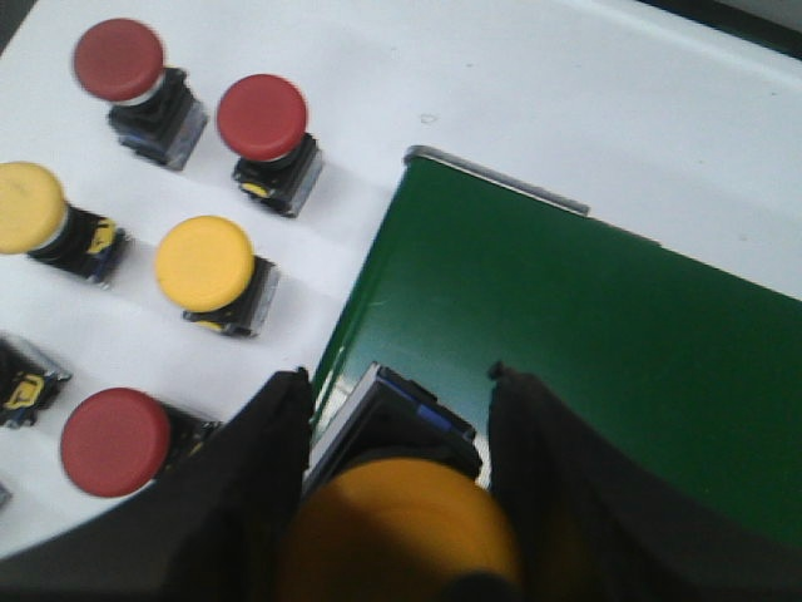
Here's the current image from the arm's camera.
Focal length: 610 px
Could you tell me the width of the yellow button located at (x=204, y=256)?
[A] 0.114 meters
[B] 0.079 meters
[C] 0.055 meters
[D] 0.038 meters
[D]
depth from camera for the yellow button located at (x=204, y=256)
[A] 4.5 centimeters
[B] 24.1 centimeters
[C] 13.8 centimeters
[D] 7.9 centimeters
[B]
